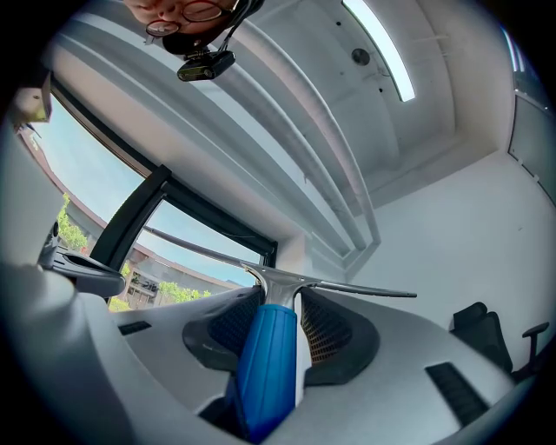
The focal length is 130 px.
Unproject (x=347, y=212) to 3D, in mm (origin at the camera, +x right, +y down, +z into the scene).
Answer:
(538, -92, 1015)

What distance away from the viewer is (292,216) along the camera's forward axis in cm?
84.6

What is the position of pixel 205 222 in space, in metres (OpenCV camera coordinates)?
(-0.432, -0.004, 0.681)

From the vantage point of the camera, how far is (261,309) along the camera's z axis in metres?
0.088

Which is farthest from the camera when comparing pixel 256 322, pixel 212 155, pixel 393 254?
pixel 393 254

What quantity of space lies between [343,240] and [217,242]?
48.91 inches

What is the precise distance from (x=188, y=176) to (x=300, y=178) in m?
0.701

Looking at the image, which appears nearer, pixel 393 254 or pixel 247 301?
pixel 247 301

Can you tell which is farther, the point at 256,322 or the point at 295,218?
the point at 295,218

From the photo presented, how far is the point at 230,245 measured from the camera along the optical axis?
942mm

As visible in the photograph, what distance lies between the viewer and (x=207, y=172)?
58.2 cm

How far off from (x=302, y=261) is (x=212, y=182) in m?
0.695

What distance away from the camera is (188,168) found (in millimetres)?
560

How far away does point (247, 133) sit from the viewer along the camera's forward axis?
24.54 inches

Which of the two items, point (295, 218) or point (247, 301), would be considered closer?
point (247, 301)

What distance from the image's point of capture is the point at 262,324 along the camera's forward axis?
0.078m

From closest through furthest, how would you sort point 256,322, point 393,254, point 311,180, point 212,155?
point 256,322, point 212,155, point 311,180, point 393,254

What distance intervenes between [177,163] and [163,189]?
5.97 inches

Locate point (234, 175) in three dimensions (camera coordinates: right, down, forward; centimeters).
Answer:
(-23.1, -23.5, 59.2)

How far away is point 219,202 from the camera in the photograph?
75.1 centimetres

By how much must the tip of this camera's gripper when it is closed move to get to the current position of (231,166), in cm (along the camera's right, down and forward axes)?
(-23.7, -33.0, 47.7)

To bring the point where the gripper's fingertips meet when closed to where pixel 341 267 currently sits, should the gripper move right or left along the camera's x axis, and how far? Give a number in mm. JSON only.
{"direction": "right", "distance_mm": 738}

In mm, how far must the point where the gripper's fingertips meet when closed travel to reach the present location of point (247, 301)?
30

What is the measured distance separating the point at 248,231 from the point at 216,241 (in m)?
0.244

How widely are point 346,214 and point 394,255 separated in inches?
33.60

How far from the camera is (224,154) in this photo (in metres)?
0.563

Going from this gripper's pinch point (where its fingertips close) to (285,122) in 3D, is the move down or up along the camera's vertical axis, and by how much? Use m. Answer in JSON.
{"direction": "up", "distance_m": 0.554}
